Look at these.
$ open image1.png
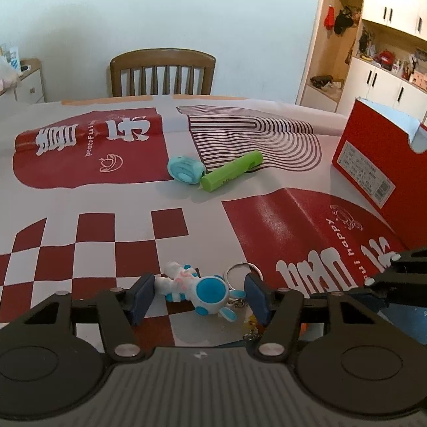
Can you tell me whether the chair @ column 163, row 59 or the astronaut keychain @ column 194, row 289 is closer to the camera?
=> the astronaut keychain
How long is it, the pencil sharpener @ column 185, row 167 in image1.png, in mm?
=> 38 millimetres
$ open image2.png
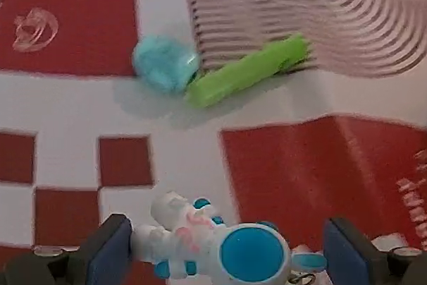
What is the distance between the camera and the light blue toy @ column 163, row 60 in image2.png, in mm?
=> 299 millimetres
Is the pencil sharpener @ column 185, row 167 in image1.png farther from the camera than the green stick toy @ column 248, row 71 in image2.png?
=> no
